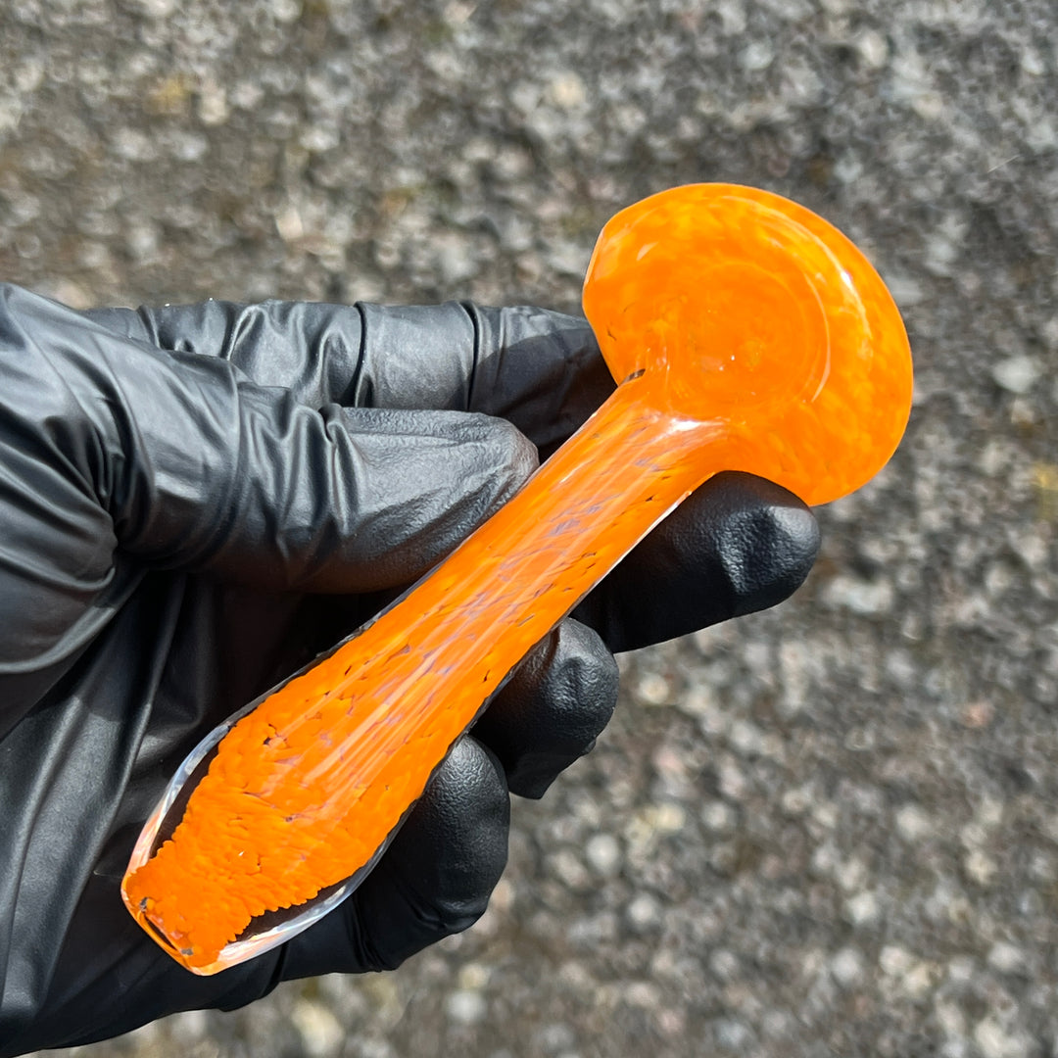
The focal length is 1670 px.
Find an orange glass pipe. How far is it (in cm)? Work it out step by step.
Pixel: (428, 665)
Opposite edges: (154, 936), (846, 242)
Span in the image = √((846 - 154)² + (936 - 242)²) = 980 px
True span ≈ 10.3 cm
Distance = focal length · true span / span in the image = 1670 · 10.3 / 980 = 17.6 cm
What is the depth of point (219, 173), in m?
0.258
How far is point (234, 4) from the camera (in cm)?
25.6
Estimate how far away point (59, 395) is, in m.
0.162
